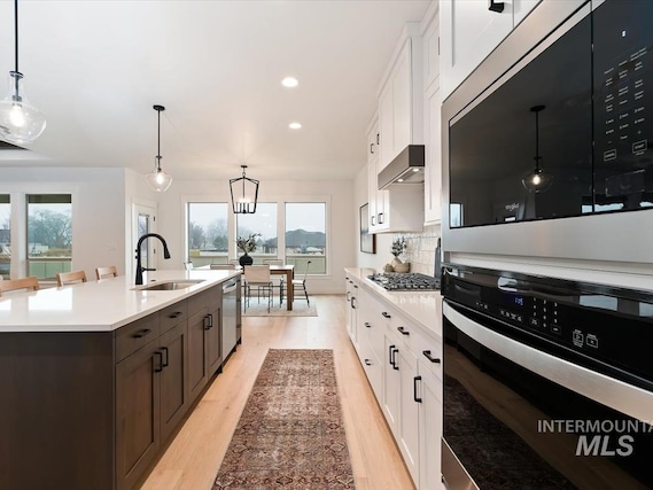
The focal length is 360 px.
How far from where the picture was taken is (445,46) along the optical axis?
3.58ft

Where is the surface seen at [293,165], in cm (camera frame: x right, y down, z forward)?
(-63, -148, 674)

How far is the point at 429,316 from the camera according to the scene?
150 centimetres

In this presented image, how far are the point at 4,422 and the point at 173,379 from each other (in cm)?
81

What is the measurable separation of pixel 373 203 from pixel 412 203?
881mm

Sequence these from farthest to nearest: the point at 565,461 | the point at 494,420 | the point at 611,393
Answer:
1. the point at 494,420
2. the point at 565,461
3. the point at 611,393

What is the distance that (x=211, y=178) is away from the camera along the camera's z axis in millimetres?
8003

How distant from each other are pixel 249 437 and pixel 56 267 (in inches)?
270

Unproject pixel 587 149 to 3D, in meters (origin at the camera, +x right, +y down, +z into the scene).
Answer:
(0.37, -0.14, 0.53)

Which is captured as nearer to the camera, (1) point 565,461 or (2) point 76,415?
(1) point 565,461

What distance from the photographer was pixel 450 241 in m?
1.02

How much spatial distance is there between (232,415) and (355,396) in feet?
3.04

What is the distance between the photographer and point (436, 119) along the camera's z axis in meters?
2.12

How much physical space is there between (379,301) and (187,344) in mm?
1294

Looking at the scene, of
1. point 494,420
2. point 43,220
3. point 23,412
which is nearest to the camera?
point 494,420

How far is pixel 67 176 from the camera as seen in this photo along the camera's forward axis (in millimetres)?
6842

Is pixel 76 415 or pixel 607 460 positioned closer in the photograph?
pixel 607 460

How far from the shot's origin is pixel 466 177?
93 cm

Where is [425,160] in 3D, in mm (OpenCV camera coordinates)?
(617, -534, 2299)

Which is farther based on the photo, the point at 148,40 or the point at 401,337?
the point at 148,40

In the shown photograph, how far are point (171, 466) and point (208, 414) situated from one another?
0.58m

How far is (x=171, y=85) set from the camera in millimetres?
3265

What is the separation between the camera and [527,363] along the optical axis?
641 mm
